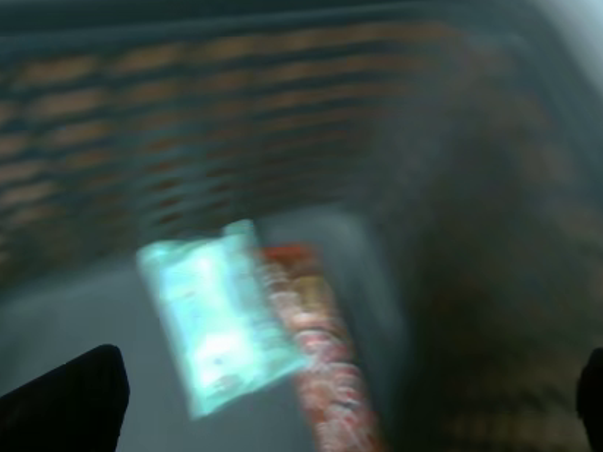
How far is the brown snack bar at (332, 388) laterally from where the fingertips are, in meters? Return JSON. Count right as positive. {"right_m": -0.013}
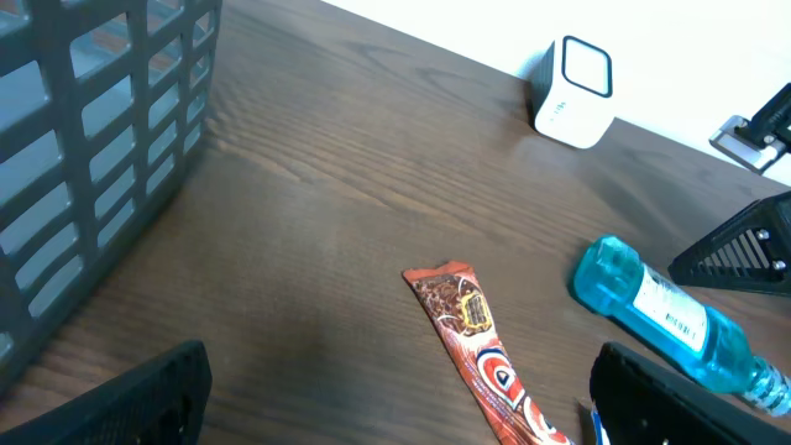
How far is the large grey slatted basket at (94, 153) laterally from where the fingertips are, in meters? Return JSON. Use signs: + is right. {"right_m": -0.106}
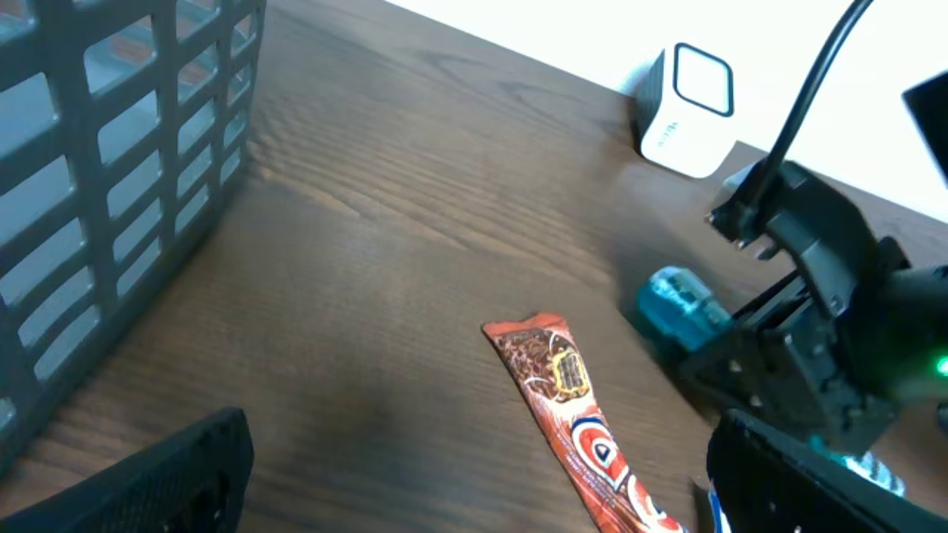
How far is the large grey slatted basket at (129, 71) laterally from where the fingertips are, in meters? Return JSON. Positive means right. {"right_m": -0.092}
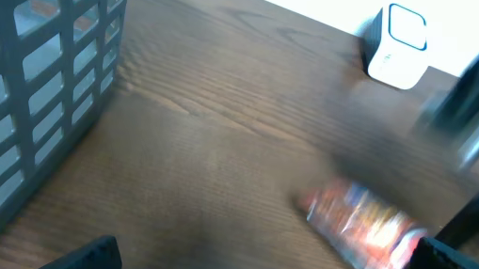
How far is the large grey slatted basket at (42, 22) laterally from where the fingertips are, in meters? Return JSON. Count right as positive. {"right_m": -0.092}
